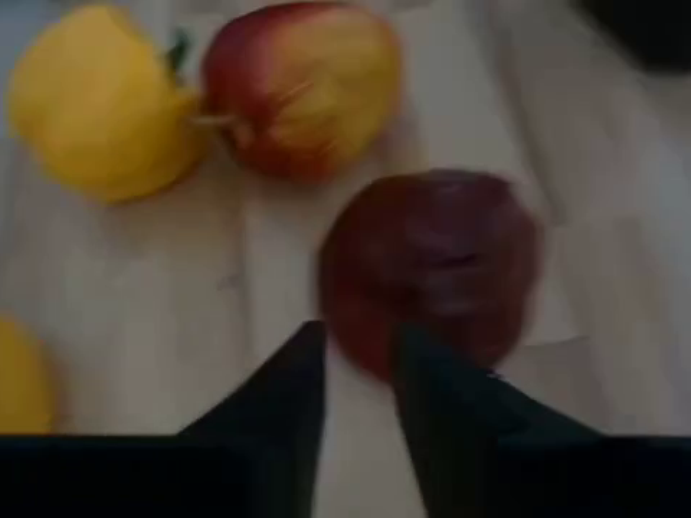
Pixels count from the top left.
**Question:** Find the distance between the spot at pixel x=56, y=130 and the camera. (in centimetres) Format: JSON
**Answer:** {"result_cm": 19.1}

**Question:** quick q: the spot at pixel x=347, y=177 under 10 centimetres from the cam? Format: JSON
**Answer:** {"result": false}

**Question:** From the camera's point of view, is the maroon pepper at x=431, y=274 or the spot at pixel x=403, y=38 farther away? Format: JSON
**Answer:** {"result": "spot at pixel x=403, y=38"}

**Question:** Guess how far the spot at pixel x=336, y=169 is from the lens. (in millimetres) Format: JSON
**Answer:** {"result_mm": 217}

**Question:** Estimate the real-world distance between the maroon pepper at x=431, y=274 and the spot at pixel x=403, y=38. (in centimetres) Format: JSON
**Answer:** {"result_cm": 18.2}

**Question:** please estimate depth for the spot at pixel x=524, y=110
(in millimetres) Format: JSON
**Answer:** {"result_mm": 234}

